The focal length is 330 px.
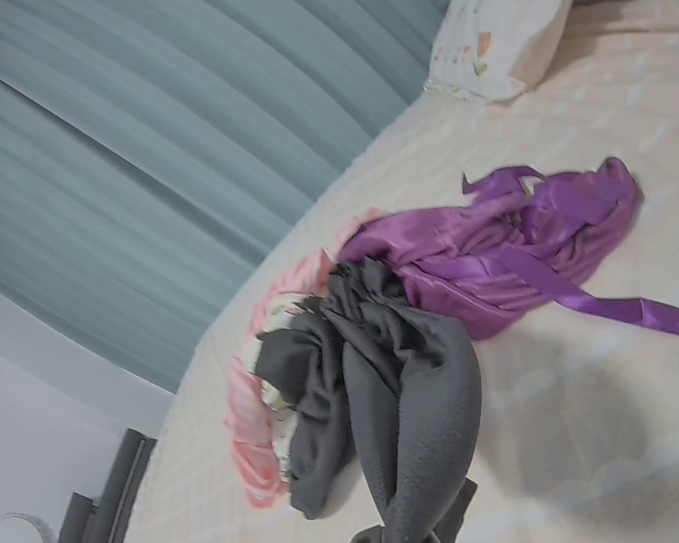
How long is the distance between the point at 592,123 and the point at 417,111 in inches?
27.97

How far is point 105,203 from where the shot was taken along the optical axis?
1.731 m

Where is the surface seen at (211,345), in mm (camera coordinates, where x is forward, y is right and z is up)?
(1339, -544, -290)

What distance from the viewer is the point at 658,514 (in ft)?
0.257

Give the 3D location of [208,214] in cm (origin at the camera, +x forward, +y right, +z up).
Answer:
(175.4, -69.1, 31.6)

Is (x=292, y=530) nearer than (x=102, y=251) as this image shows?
Yes

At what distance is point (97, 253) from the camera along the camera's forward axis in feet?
6.312

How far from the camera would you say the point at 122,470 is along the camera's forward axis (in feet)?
6.642

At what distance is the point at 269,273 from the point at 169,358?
6.030 ft

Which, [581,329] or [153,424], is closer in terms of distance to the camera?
[581,329]

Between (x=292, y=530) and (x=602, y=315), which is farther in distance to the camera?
(x=292, y=530)

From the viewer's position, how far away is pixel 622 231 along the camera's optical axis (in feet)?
0.617

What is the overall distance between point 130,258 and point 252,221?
2.874 ft

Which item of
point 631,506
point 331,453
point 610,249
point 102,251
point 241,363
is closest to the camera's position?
point 631,506

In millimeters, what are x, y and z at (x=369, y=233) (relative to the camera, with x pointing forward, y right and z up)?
(361, 31, 41)

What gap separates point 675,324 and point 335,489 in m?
0.298

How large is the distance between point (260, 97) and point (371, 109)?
0.474m

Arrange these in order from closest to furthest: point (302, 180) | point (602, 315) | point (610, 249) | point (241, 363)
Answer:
1. point (602, 315)
2. point (610, 249)
3. point (241, 363)
4. point (302, 180)

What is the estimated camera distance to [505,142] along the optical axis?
0.410 metres

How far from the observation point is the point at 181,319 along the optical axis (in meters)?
2.215

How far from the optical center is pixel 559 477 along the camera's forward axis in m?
0.130

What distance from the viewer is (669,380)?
0.374ft

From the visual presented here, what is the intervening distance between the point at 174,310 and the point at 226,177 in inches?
41.32
